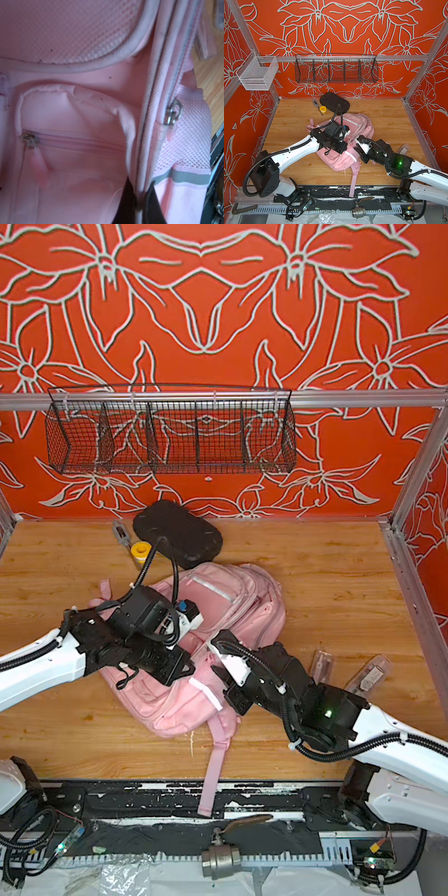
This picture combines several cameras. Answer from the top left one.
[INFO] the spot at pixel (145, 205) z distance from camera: 6.5 cm
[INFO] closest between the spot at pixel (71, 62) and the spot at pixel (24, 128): the spot at pixel (71, 62)
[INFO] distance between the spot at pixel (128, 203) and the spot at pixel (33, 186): 8.4 cm
